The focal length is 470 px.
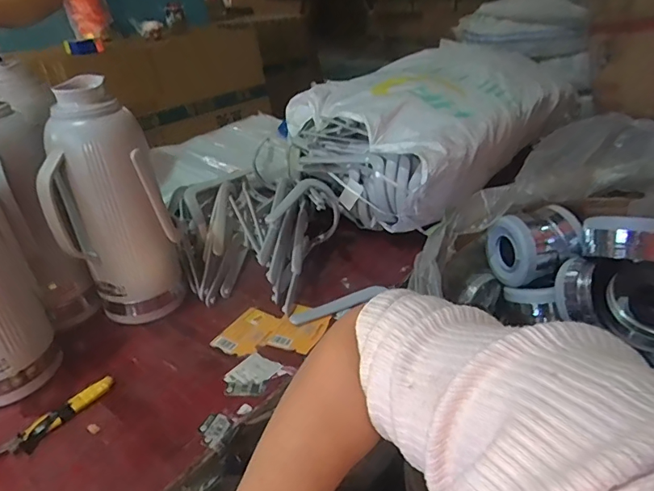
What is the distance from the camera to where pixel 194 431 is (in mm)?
577

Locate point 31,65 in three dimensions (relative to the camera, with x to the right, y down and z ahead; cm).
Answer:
(-128.5, -78.0, 205.4)

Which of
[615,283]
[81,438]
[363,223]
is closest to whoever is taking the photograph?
[81,438]

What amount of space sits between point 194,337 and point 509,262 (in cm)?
58.3

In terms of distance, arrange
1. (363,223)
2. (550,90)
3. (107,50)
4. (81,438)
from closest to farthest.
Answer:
(81,438)
(363,223)
(550,90)
(107,50)

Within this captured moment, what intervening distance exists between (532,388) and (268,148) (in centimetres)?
112.2

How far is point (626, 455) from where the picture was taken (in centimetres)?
17.6

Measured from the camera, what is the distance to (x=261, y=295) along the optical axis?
2.635 ft

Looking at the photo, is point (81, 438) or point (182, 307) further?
point (182, 307)

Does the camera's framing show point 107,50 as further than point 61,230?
Yes

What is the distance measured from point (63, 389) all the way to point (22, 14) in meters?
0.65

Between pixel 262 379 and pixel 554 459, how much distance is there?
19.38 inches

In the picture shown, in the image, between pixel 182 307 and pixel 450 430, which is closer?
pixel 450 430

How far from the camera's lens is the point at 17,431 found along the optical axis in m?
0.60

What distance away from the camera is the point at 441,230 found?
2.805 feet

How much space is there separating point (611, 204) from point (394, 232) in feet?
1.41

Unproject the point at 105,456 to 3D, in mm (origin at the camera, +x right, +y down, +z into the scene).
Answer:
(-260, 248, 555)

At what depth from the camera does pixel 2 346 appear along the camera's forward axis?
0.59 metres

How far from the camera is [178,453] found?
0.55 meters

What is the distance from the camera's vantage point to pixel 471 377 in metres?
0.26

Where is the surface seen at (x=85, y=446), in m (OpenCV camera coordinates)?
(-0.289, 0.242, 0.567)

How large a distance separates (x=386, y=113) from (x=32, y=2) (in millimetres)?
669

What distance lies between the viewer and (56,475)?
536mm
